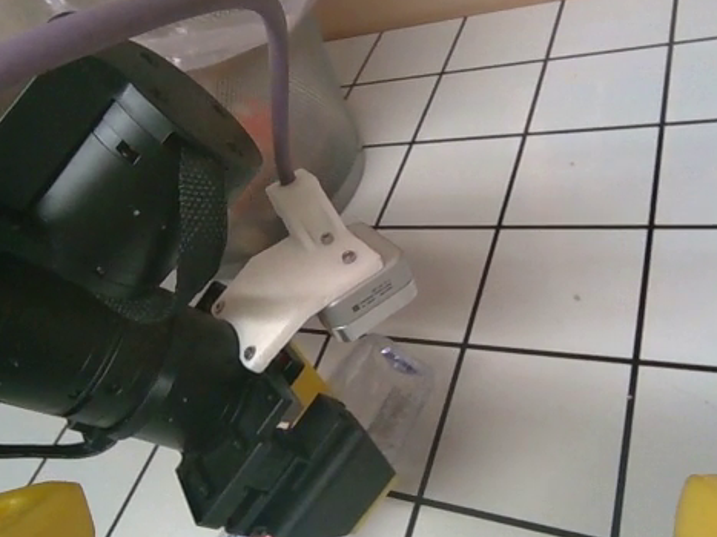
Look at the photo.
Q1. Estimate the distance between the camera and the spot at (195,91).
A1. It's about 0.199 meters away.

Q2. Tell me the distance from the viewpoint to the spot at (614,358).
A2. I'd say 0.334 meters.

Q3. what depth is the spot at (598,459) at
A3. About 0.303 meters.

Q4. Please report the distance between the lens and the spot at (433,536).
A4. Looks like 0.309 meters.

Q5. Which is the more distant of the spot at (442,442) and the spot at (105,356)?
A5. The spot at (442,442) is farther.

Q6. Camera distance of the spot at (482,6)?
A6. The depth is 0.632 meters.

